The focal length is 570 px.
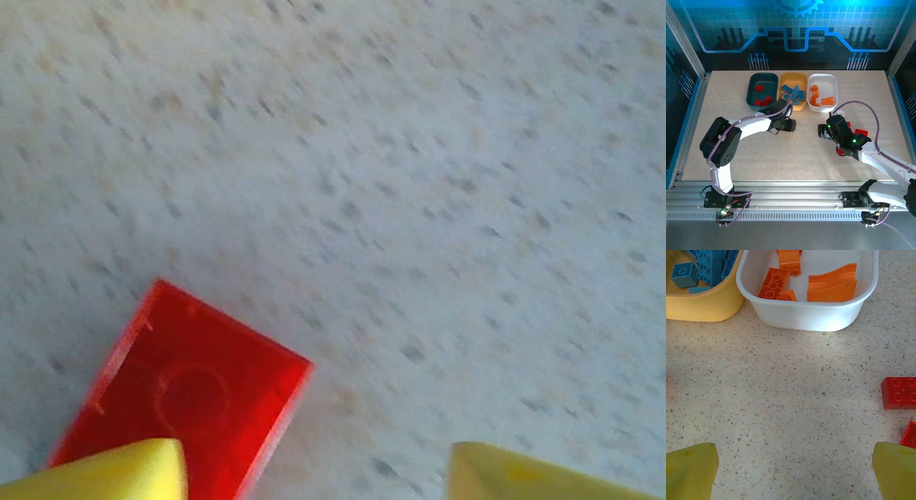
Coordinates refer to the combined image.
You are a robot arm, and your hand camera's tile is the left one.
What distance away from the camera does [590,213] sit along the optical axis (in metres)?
0.143

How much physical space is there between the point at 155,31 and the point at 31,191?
42mm

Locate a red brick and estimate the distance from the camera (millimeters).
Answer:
[189,402], 93 millimeters

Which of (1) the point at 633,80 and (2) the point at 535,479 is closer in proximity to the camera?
(2) the point at 535,479

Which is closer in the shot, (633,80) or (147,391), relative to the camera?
(147,391)

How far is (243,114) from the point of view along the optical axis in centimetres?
12.3

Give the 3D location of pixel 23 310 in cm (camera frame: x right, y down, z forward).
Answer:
(-6.2, 1.2, 11.1)

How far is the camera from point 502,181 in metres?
0.137

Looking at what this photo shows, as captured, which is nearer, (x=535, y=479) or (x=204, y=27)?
(x=535, y=479)

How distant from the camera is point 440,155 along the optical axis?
5.25 inches

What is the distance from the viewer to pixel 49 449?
0.111 m

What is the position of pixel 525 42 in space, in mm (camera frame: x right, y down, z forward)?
(46, -50, 140)

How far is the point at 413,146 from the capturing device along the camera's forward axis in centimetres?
13.2

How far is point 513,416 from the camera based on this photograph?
0.136m

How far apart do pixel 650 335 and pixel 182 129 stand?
0.124 metres

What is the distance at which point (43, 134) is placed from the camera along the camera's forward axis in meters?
0.113

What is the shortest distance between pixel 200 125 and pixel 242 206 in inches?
0.75

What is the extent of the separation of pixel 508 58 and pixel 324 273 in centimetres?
6.8
